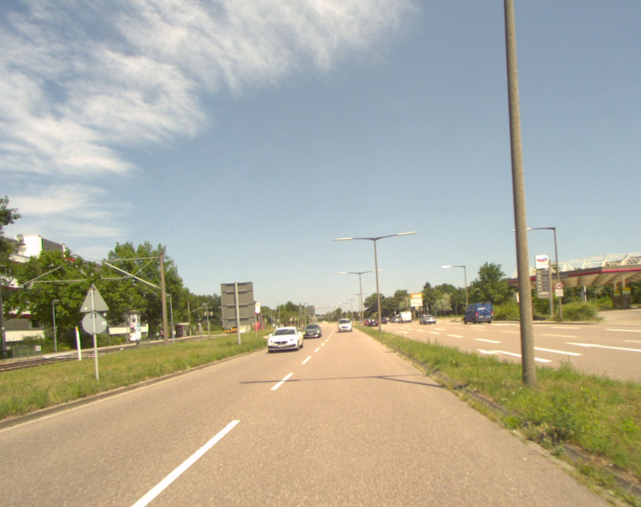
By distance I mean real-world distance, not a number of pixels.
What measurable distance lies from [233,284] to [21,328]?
36036 millimetres

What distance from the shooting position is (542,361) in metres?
11.5

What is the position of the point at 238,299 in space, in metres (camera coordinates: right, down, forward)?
(-5.89, 3.47, 28.57)

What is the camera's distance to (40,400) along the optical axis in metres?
7.71

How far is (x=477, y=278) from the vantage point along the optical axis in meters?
63.2

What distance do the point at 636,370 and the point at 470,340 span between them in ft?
42.5

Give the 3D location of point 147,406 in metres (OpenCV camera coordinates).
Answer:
(-3.90, 3.45, 8.52)

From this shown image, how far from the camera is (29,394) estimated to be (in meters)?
9.22

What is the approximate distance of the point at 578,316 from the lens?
3262 centimetres

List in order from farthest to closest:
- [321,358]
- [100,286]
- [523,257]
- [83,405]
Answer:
[100,286], [321,358], [83,405], [523,257]

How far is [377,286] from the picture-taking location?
34.4 meters

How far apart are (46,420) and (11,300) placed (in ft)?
99.3

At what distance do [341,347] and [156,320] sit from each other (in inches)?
1961

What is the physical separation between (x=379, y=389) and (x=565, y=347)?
10.5 m

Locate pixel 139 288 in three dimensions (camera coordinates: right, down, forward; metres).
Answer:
(-26.49, 5.43, 58.83)

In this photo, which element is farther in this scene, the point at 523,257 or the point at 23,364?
the point at 23,364

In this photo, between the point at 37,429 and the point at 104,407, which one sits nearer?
the point at 37,429

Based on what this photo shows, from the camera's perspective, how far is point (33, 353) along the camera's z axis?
3085 cm

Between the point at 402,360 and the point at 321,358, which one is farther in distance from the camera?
the point at 321,358

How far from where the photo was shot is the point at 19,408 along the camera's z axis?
24.0 ft

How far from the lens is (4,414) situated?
22.1 feet

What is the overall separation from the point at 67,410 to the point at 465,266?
196 feet

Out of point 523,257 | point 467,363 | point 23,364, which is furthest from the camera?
point 23,364
